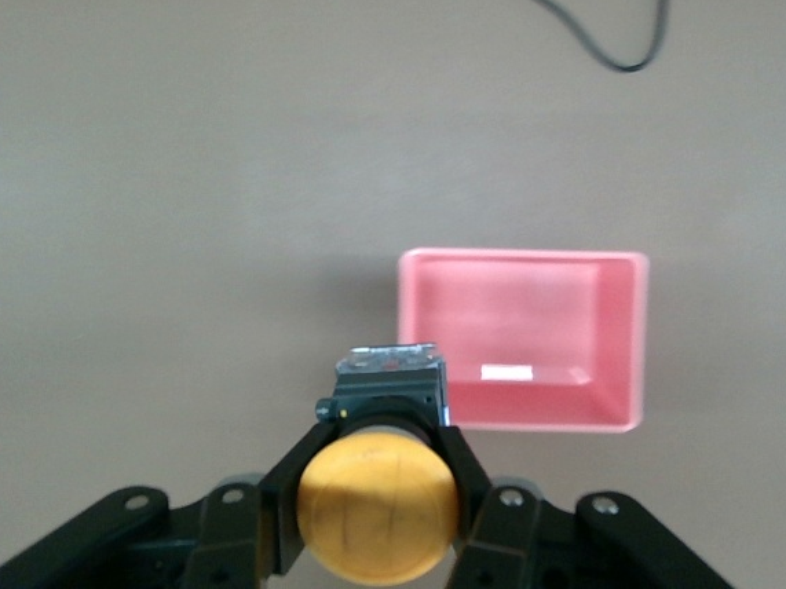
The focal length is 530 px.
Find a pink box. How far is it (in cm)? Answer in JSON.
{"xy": [538, 330], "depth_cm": 38.9}
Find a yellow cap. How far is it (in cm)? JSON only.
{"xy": [376, 507], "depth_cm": 12.1}
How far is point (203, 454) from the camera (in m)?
0.402
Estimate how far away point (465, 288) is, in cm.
38.8
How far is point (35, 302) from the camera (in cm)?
40.0
